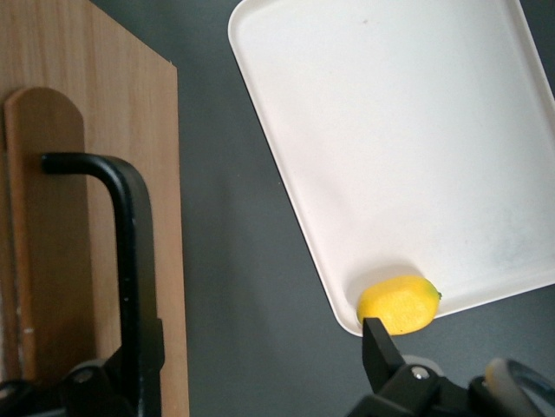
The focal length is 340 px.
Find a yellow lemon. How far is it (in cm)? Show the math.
Location: (405, 300)
Opposite edges: (357, 316), (440, 295)
Apparent span = √((440 - 357)² + (316 - 295)²) = 86 px
True span ≈ 8.3 cm
Distance from the camera = focal length × true span / apparent span = 340 × 8.3 / 86 = 32.8 cm
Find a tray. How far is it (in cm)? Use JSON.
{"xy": [405, 112], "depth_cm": 34.2}
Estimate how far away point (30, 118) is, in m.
0.115
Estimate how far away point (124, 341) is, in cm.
10.5
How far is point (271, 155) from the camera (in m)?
0.369
